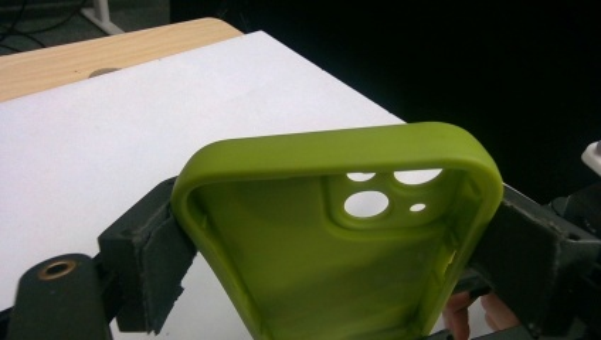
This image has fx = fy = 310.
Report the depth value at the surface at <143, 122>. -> Approx. 29.4 centimeters
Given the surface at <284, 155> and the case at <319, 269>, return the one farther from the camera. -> The case at <319, 269>
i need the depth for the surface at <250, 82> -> Approx. 39.1 centimeters
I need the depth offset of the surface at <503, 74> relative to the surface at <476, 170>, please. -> Approx. 59.8 centimeters
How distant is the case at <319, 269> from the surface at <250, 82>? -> Approx. 33.2 centimeters
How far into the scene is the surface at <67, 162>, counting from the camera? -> Approx. 24.2 centimeters
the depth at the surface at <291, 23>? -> Approx. 106.0 centimeters
